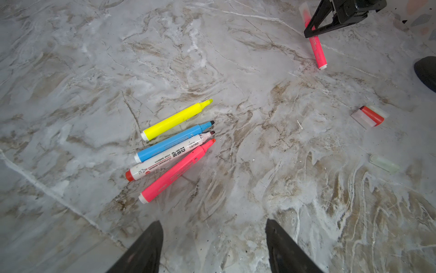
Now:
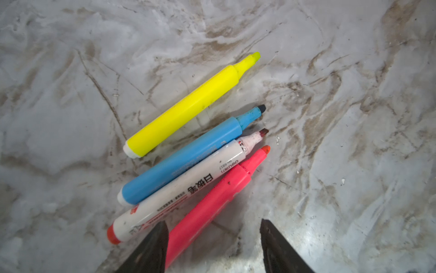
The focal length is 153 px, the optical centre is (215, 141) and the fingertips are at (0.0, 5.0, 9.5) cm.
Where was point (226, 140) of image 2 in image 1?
[193, 134]
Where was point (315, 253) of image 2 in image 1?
[239, 196]
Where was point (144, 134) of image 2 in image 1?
[152, 128]
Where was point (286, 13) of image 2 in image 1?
[227, 85]
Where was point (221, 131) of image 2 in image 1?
[191, 129]
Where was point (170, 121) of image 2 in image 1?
[166, 124]
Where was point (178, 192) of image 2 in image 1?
[167, 154]
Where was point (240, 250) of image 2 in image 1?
[197, 192]
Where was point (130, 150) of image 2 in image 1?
[144, 135]
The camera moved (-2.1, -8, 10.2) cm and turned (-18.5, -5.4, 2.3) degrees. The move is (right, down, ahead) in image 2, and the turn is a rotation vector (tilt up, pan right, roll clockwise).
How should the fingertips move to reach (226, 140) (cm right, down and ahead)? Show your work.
Same point in image 1: (193, 134)
Lens distortion: small
Corrected for the turn = (193, 134) rotated by (18.5, 5.4, -2.3) degrees = (205, 83)
Disparity in y = 83 - 140 = -57 px
Pixels from centre = 83 - 141 = -58 px
Depth = (focal length * move down - pixels from centre * move ahead) / disparity = (153 * (-8) - (-58) * 10.2) / (-57) = (-1224 - (-591.6)) / (-57) = -632.4 / (-57) = 11.1 cm
Right of the camera = (x - centre x) * depth / focal length = (226 - 215) * 11.1 / 153 = 0.8 cm
Down from the camera = (y - centre y) * depth / focal length = (140 - 141) * 11.1 / 153 = -0.1 cm
Offset = (right, down, depth) - fingertips = (0.8, -0.1, 11.1) - (0.0, 5.0, 9.5) = (0.8, -5.1, 1.6) cm
Would closing now pinch that exact spot? no
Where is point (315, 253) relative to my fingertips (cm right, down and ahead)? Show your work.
Same point in image 1: (239, 196)
Lens distortion: small
Corrected for the turn = (239, 196) rotated by (18.5, 5.4, -2.3) degrees = (253, 144)
Disparity in y = 144 - 253 = -109 px
Pixels from centre = 144 - 141 = 3 px
Depth = (focal length * move down - pixels from centre * move ahead) / disparity = (153 * (-8) - 3 * 10.2) / (-109) = (-1224 - 30.6) / (-109) = -1254.6 / (-109) = 11.5 cm
Right of the camera: about 7.6 cm
Down from the camera: about 7.8 cm
Offset = (right, down, depth) - fingertips = (7.6, 7.8, 11.5) - (0.0, 5.0, 9.5) = (7.6, 2.8, 2.0) cm
Would closing now pinch that exact spot? no
